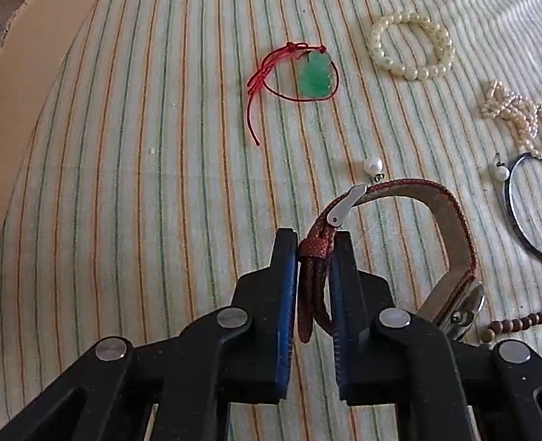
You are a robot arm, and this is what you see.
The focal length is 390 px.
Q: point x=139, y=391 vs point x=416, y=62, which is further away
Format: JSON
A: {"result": "point x=416, y=62"}
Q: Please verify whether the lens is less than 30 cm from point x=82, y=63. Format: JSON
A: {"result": true}
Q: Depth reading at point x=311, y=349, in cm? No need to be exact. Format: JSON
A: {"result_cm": 15}
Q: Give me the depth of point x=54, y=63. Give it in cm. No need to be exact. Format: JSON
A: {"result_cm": 16}
